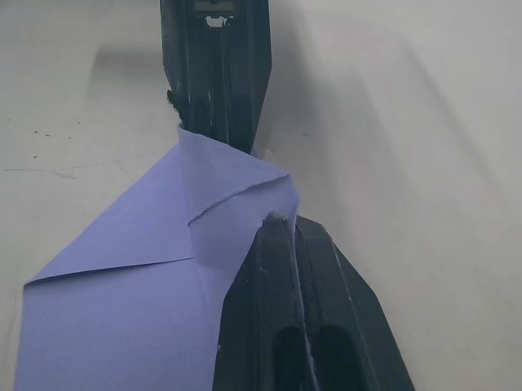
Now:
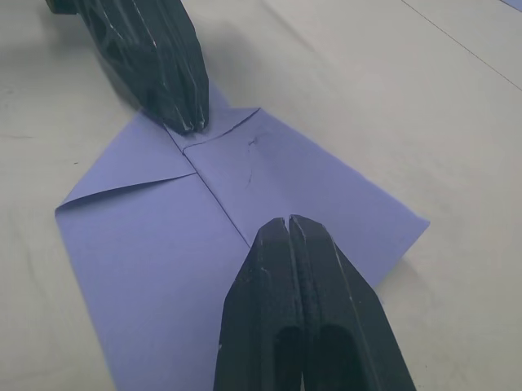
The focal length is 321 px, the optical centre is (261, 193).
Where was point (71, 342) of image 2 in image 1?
out of view
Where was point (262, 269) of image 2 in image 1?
on the gripper
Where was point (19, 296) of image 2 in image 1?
out of view
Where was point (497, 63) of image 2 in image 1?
out of view
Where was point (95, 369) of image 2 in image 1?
out of view
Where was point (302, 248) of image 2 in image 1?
on the gripper
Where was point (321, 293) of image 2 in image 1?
on the gripper
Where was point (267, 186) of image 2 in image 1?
hidden
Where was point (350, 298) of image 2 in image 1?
on the gripper
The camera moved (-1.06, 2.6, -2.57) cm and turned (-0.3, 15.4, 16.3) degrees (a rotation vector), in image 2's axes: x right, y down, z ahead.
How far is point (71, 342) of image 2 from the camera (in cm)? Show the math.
Same point in image 1: out of view, so can't triangulate
Depth ≈ 8.3 cm
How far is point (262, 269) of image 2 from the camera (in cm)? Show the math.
Same point in image 1: it moves with the camera, so can't triangulate
Depth ≈ 6.6 cm
